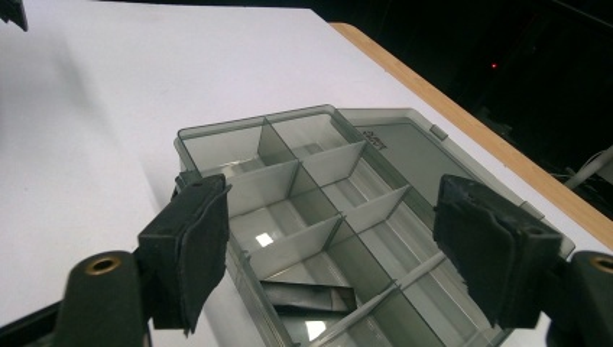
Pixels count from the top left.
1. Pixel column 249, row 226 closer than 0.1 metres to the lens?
no
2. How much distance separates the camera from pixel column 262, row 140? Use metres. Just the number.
0.24
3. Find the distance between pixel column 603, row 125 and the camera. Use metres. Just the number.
1.42
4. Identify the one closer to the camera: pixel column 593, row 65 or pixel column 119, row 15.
pixel column 119, row 15
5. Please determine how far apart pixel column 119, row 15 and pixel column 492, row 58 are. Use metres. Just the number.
1.53
